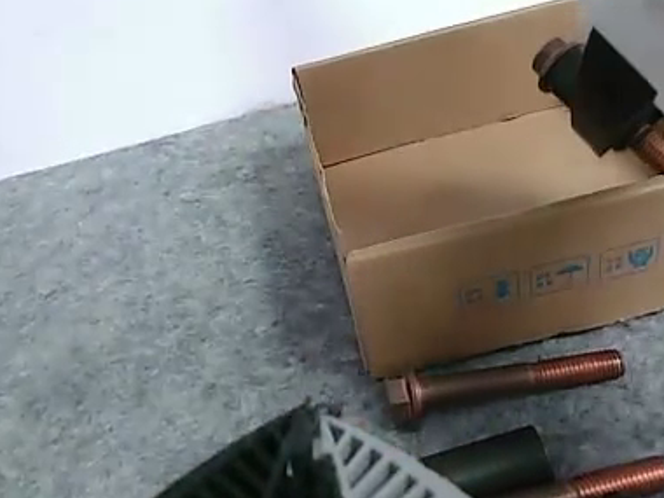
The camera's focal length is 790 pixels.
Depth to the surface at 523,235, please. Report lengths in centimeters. 22.9 centimeters from the camera.
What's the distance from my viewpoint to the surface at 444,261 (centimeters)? Roughly 23.1 centimeters from the viewpoint.
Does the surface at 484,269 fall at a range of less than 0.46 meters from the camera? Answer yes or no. yes
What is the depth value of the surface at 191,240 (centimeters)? Around 34.9 centimeters.
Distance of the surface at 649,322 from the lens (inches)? 10.1 inches.
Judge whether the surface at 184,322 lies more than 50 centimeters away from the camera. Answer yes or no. no
